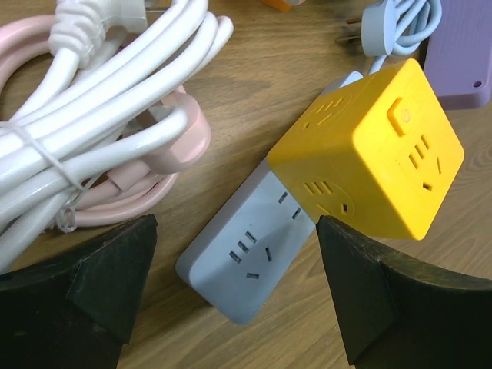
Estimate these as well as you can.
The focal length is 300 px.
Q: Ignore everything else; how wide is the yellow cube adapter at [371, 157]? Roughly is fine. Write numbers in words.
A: Eight centimetres
